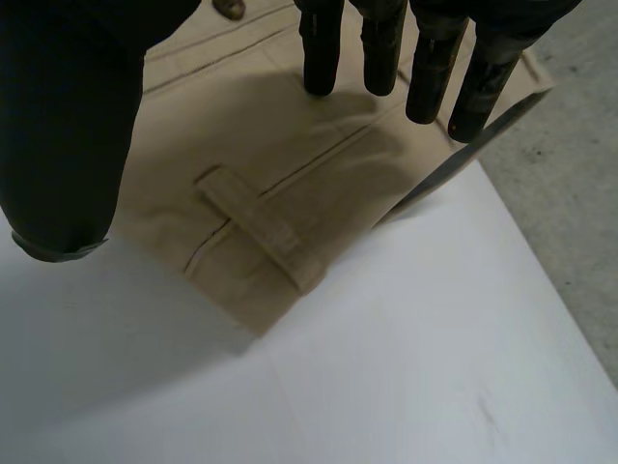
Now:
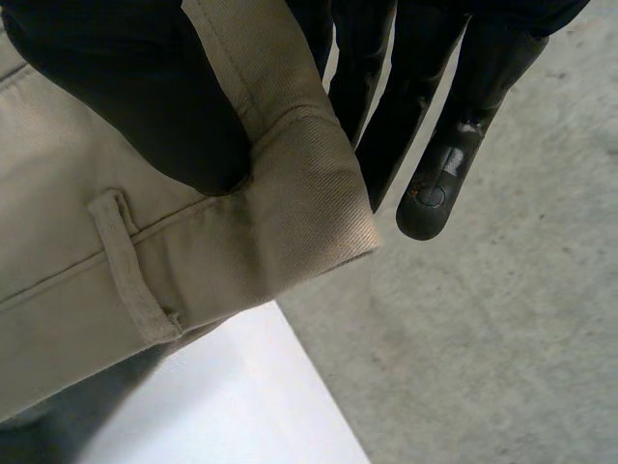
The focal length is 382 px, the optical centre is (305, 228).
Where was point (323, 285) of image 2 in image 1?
[570, 171]
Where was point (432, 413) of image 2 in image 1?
out of view
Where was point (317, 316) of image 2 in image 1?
[555, 211]
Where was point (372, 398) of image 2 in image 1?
out of view
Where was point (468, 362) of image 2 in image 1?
out of view
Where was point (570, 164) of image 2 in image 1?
out of view
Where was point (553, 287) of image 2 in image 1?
out of view
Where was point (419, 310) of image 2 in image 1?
out of view
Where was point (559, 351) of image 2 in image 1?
out of view
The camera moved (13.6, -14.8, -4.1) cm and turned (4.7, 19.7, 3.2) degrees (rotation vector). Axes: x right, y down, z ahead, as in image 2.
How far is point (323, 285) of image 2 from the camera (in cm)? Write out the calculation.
In image 1: (570, 171)
Lens distortion: small
Without the rotation = (570, 171) rotated by (-4.7, -19.7, -3.2) degrees = (404, 200)
Shift in y = 200 - 285 = -85 px
Pixels from centre = 200 - 228 = -28 px
Depth = (focal length * move down - pixels from centre * move ahead) / shift = (382 * (-14.8) - (-28) * (-4.1)) / (-85) = (-5653.6 - 114.8) / (-85) = -5768.4 / (-85) = 67.9 cm
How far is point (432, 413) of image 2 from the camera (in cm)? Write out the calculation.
In image 1: out of view, so can't triangulate
Estimated depth ≈ 61.7 cm
